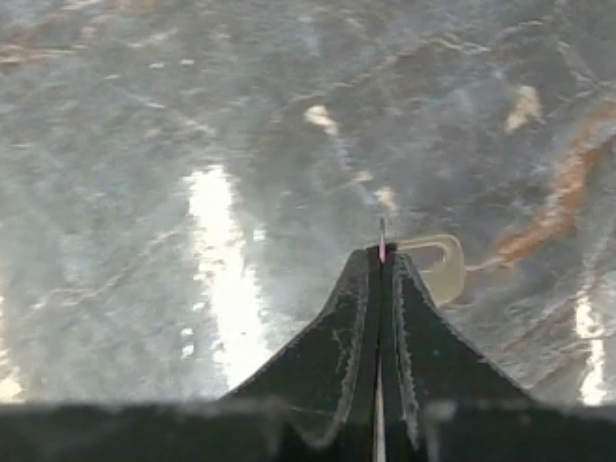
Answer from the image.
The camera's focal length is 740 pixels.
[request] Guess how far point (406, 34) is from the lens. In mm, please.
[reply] Around 165 mm.
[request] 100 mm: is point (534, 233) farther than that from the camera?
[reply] Yes.
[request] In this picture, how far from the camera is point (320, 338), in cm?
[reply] Depth: 10.2 cm.
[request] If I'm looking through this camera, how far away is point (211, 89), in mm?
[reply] Looks like 180 mm.
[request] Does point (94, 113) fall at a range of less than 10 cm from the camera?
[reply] No.
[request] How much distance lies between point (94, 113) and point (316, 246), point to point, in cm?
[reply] About 6.5 cm apart.
